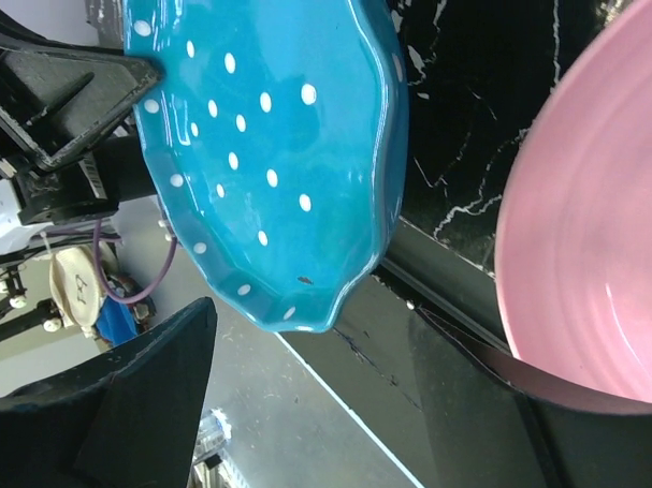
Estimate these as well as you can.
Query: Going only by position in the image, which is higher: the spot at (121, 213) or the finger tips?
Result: the spot at (121, 213)
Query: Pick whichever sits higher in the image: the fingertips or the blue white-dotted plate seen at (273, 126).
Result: the blue white-dotted plate seen at (273, 126)
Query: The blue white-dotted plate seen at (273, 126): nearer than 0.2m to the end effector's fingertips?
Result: yep
